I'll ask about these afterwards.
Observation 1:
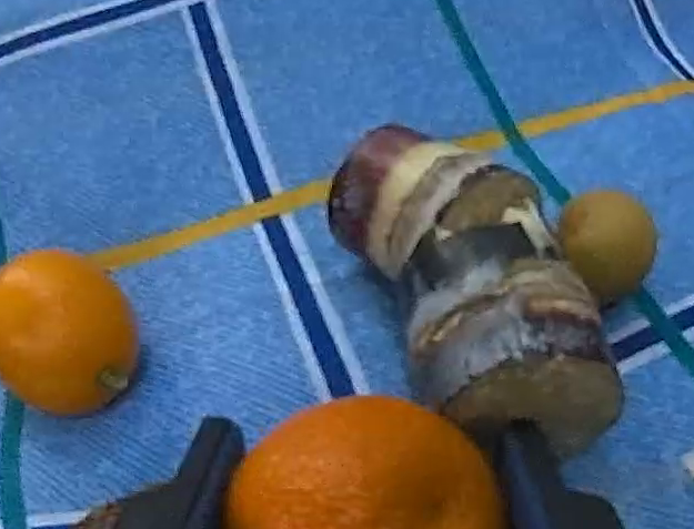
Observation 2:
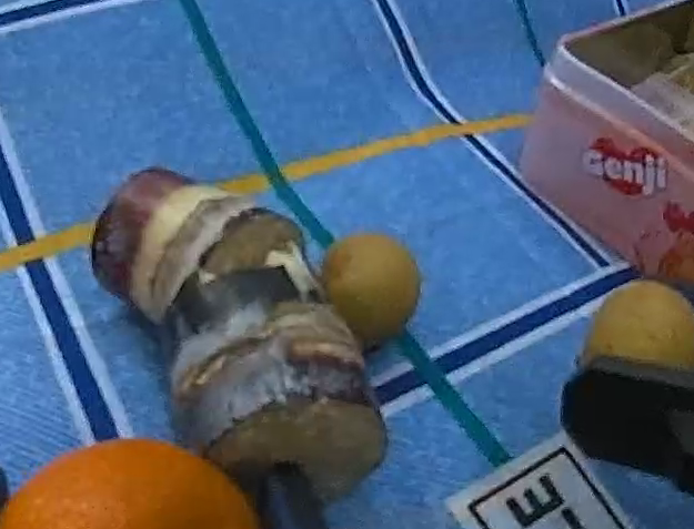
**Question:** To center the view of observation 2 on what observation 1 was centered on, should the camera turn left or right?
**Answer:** left

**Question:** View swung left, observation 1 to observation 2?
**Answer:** no

